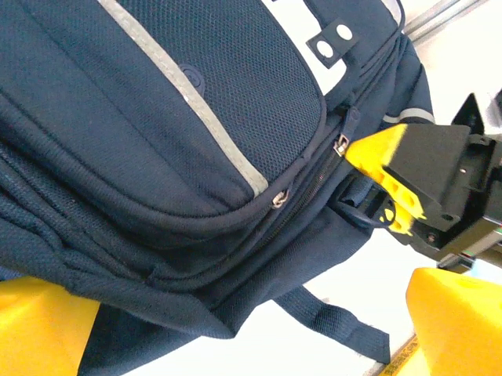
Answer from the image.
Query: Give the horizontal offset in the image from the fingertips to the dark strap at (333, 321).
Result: Right 2.2 inches.
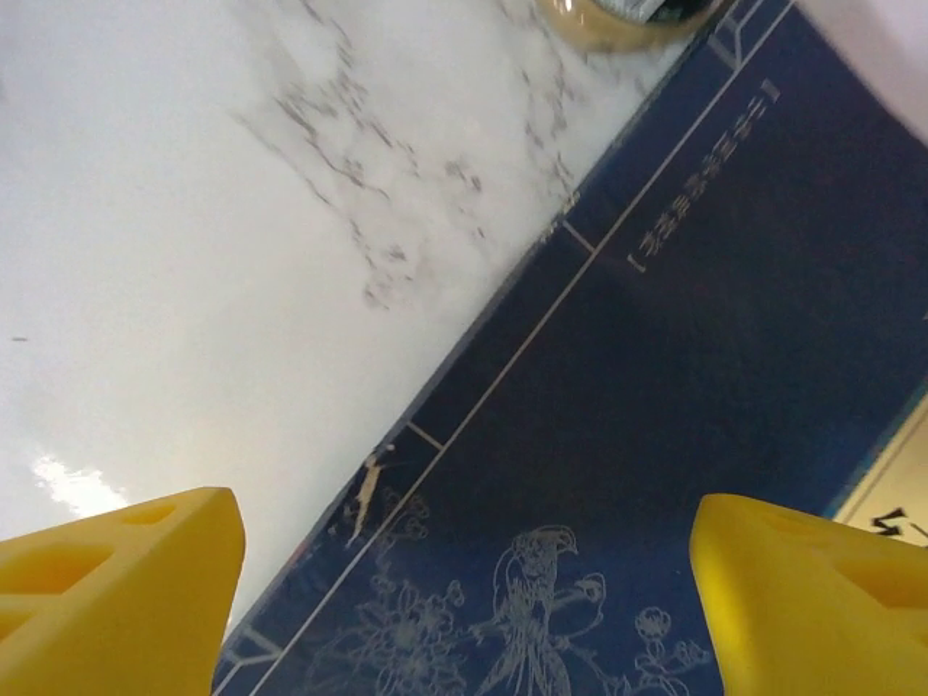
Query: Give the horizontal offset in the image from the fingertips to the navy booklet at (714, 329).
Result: Right 2.0 inches.
